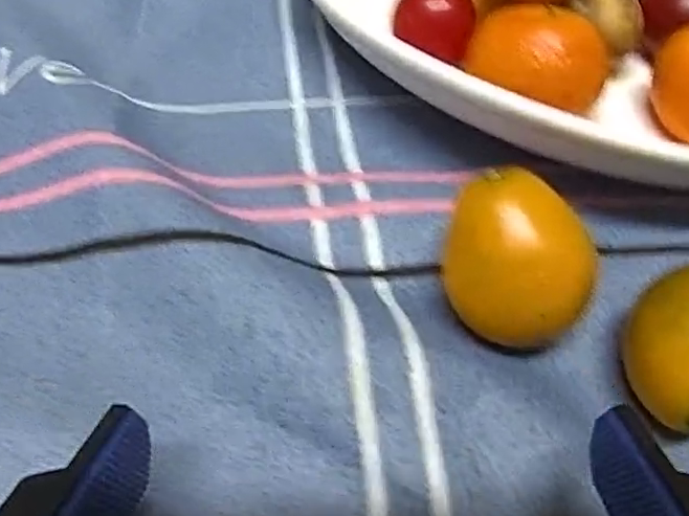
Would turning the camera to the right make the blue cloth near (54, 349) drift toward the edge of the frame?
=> yes
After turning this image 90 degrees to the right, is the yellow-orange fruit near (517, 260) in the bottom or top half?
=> bottom
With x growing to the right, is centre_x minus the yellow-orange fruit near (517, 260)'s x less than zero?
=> yes
